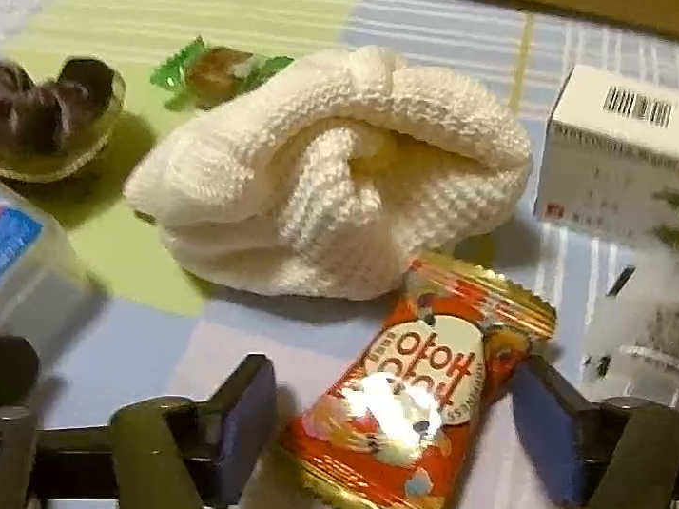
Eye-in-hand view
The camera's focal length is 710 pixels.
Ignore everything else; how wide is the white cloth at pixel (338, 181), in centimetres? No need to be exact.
The white cloth at pixel (338, 181): about 6 centimetres.
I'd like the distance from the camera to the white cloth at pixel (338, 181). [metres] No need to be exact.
Its depth is about 0.15 metres.
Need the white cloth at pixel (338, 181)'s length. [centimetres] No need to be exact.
Roughly 9 centimetres.
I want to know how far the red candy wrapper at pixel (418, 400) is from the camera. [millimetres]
Approximately 148 millimetres.
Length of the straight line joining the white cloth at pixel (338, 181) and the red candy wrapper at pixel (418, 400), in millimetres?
50 millimetres
